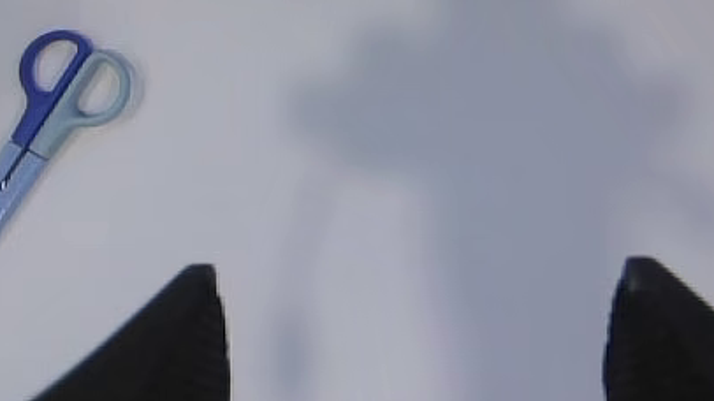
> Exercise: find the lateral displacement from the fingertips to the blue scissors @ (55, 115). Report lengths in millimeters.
It's 152 mm to the left.
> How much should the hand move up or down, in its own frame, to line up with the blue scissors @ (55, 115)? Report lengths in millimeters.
Shift 89 mm down.
